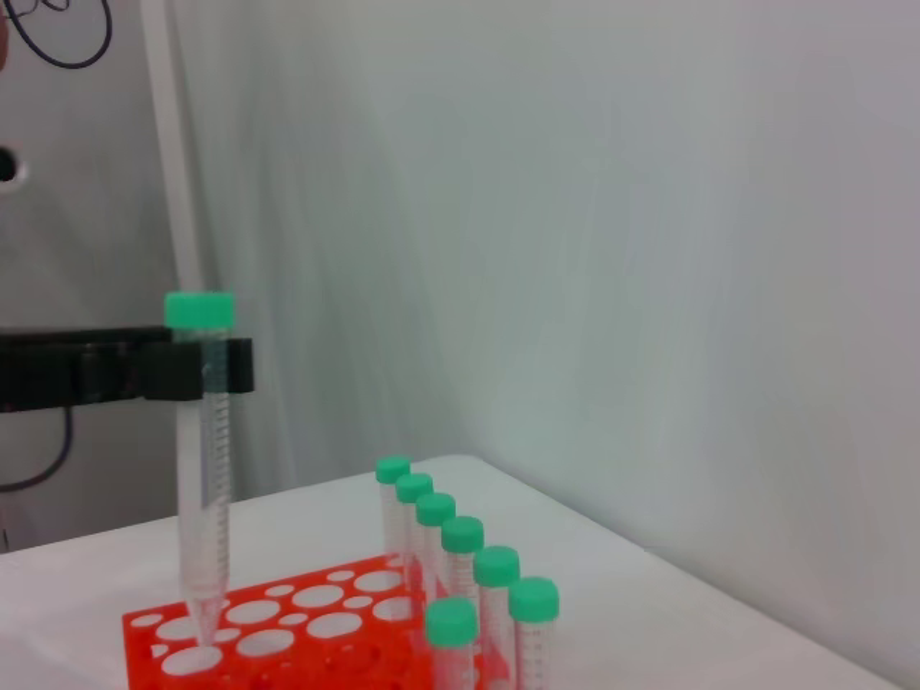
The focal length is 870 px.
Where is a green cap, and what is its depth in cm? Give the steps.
Location: (449, 617)
Endpoints: (426, 622), (476, 622)
Size in the image = 476 - 426 = 50 px
Real size: about 1.9 cm
Distance = focal length * real size / size in the image = 870 * 1.9 / 50 = 33.1 cm
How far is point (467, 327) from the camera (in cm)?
84.2
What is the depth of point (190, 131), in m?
1.595
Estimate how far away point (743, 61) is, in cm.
51.5
